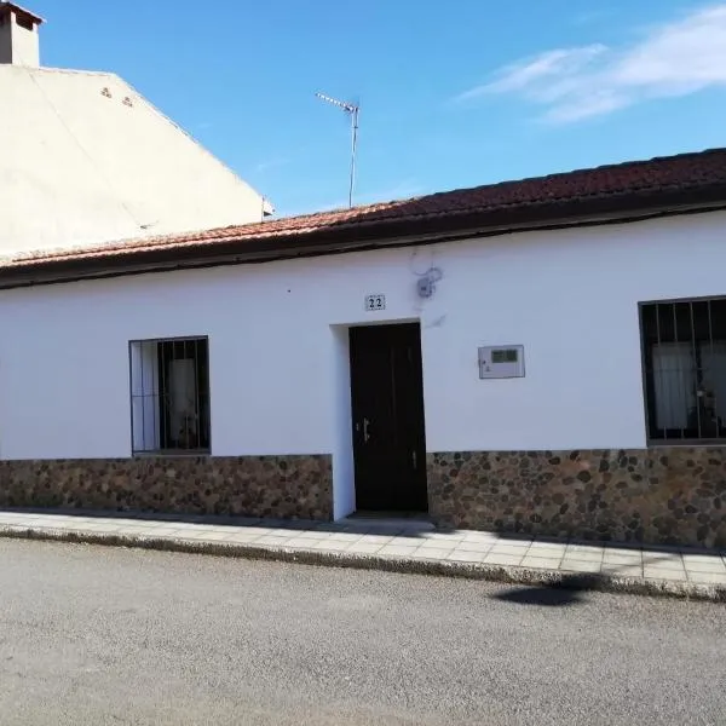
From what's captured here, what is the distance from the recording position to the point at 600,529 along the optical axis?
22.0 feet

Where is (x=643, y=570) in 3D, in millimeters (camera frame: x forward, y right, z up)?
(5688, 2217, -1642)

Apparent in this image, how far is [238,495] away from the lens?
8.06 meters

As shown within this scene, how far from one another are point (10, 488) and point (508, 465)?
642 cm

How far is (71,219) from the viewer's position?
1298 centimetres

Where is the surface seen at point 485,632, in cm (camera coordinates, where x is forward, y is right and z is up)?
(460, 79, -172)

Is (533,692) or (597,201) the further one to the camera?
(597,201)

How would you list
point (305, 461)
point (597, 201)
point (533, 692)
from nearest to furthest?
1. point (533, 692)
2. point (597, 201)
3. point (305, 461)

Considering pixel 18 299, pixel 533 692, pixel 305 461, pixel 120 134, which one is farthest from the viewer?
pixel 120 134

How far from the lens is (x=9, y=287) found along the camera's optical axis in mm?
9297

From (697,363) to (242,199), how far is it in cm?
1278

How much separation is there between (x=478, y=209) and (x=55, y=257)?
547 cm

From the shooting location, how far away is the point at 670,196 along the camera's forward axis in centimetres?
631

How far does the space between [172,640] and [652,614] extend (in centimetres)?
321

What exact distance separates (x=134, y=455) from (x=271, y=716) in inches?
225

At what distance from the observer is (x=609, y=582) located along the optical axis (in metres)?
5.49

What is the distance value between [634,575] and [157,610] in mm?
3592

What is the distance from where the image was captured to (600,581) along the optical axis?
18.1ft

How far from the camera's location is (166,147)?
15172mm

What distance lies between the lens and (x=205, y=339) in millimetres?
8336

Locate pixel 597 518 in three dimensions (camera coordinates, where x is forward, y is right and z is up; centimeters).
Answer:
(673, 219, -146)

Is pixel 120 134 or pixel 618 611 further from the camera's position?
pixel 120 134

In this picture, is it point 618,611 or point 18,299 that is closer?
point 618,611
